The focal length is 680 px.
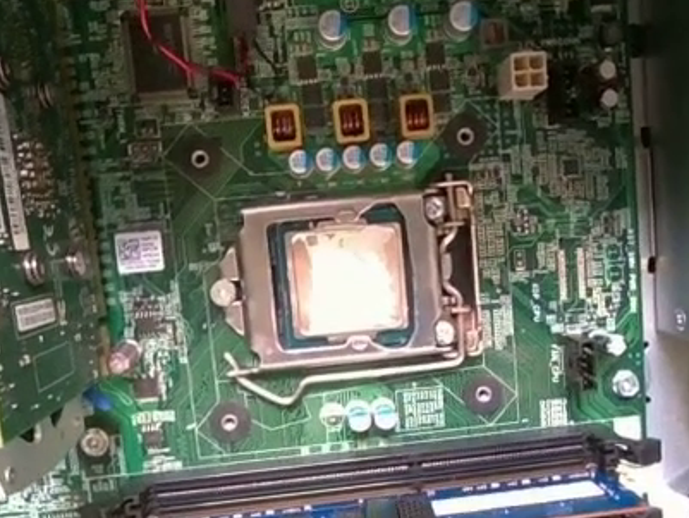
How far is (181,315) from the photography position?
0.193m

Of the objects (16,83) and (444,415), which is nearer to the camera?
(16,83)

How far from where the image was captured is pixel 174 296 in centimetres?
19.3

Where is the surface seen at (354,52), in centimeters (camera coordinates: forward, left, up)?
(19.4, -0.3, 5.7)

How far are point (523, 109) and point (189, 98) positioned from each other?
9.4 cm

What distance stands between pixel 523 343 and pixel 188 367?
0.098m

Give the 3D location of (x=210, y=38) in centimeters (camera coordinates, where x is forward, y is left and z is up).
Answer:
(19.1, 3.7, 6.0)

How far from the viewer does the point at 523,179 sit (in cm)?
19.9

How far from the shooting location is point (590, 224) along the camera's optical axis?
201mm

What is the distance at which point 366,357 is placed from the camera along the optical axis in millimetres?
193

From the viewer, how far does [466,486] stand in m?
0.188

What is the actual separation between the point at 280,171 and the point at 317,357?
0.053 meters

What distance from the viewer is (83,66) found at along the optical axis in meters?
0.189

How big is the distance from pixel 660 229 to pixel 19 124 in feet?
0.579

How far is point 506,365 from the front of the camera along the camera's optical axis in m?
0.200

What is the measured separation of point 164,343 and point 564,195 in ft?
0.405

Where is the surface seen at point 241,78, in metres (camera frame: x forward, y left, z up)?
(0.191, 0.028, 0.049)

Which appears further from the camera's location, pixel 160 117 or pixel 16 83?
pixel 160 117

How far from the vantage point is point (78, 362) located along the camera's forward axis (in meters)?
0.162

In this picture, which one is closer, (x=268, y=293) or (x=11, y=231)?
(x=11, y=231)

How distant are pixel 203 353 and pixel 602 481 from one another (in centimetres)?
11.9
